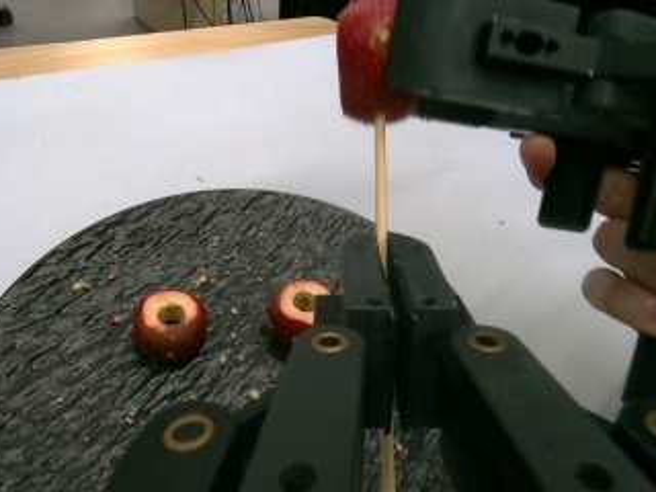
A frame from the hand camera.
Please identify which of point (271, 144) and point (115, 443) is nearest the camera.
point (115, 443)
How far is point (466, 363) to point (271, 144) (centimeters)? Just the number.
28.6
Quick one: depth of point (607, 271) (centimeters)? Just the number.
14.5
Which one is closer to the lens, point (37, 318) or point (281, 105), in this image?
point (37, 318)
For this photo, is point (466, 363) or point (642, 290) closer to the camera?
point (466, 363)
